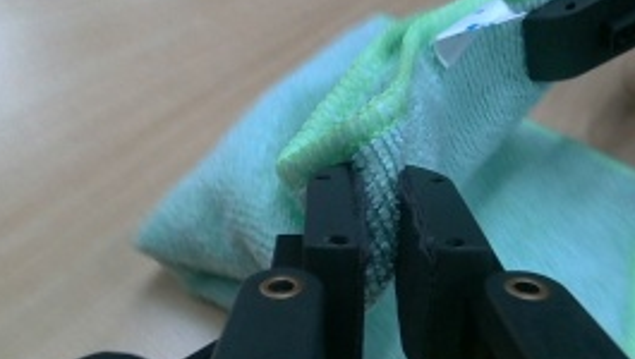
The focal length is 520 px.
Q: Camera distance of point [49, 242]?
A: 15.8 cm
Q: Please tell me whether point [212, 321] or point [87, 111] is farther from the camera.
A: Point [87, 111]
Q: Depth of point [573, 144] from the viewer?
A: 20.7 cm
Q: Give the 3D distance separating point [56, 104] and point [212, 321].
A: 10.8 cm
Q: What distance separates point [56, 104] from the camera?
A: 19.7 cm
